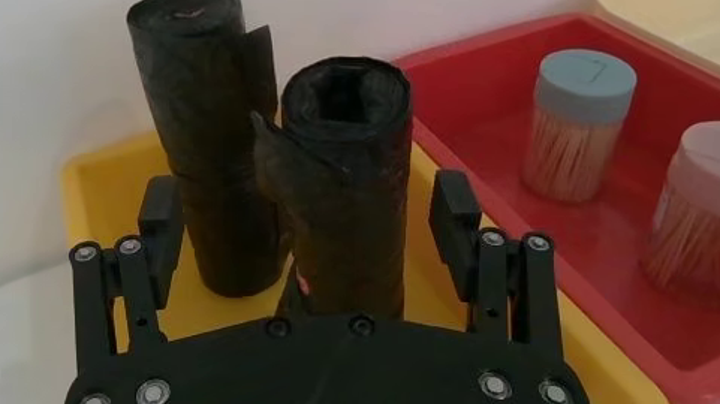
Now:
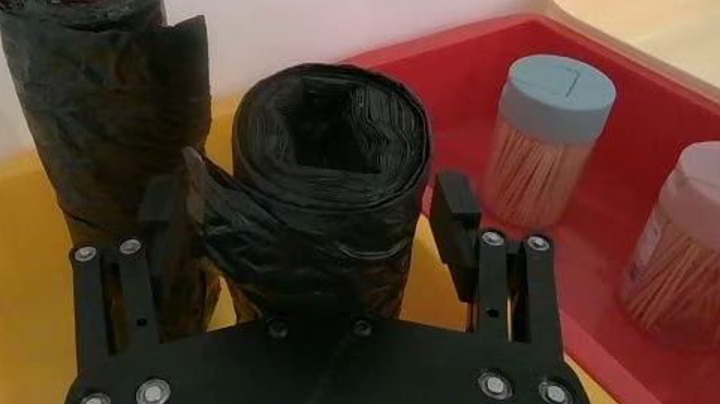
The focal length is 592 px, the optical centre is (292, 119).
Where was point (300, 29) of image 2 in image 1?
[361, 33]
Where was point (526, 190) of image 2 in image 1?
[559, 168]
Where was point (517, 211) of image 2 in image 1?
[553, 188]
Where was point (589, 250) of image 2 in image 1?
[620, 223]
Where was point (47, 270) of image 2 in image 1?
hidden
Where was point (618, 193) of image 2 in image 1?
[656, 174]
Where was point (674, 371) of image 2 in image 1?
[685, 324]
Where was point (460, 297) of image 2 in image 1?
on the gripper
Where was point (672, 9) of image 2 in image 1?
out of view
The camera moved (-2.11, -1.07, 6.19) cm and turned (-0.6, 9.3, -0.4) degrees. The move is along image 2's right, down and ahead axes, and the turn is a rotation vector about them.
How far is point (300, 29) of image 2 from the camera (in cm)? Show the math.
In image 1: (361, 33)
Lens distortion: small
Without the rotation = (361, 33) rotated by (0.6, -9.3, 0.4) degrees = (265, 27)
Disparity in x = 265 - 300 = -35 px
Pixels from centre = 265 - 292 = -27 px
Depth = (focal length · move right - pixels from centre · move ahead) / disparity = (592 · (-2.11) - (-27) · 6.19) / (-35) = (-1249.12 - (-167.13)) / (-35) = -1081.99 / (-35) = 30.9 cm
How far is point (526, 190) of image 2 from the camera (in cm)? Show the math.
In image 1: (559, 168)
Lens distortion: small
Without the rotation = (559, 168) rotated by (0.6, -9.3, 0.4) degrees = (450, 161)
Disparity in x = 450 - 526 = -76 px
Pixels from centre = 450 - 292 = 158 px
Depth = (focal length · move right - pixels from centre · move ahead) / disparity = (592 · (-2.11) - 158 · 6.19) / (-76) = (-1249.12 - 978.02) / (-76) = -2227.14 / (-76) = 29.3 cm
